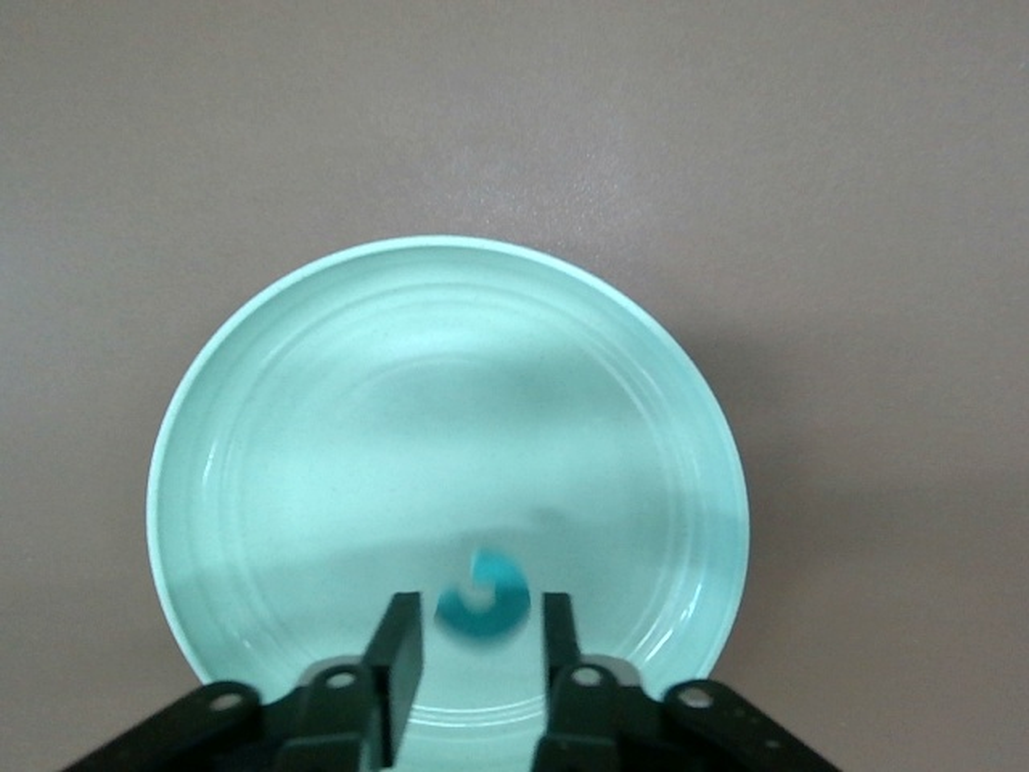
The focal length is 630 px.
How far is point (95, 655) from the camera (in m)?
0.24
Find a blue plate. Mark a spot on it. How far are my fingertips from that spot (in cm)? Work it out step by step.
Where the fingertips would meet: at (480, 628), depth ≈ 16.4 cm
Blue plate: at (434, 417), depth ≈ 21.4 cm
Ahead = object depth - fingertip depth = 21.4 - 16.4 = 5.0 cm
Right of the fingertips ≈ -1.9 cm
Down from the fingertips ≈ -5.4 cm
Distance = √(ahead² + right² + down²) = √(5.0² + (-1.9)² + (-5.4)²) = 7.6 cm
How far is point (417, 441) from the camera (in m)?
0.21
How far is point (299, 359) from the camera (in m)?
0.21
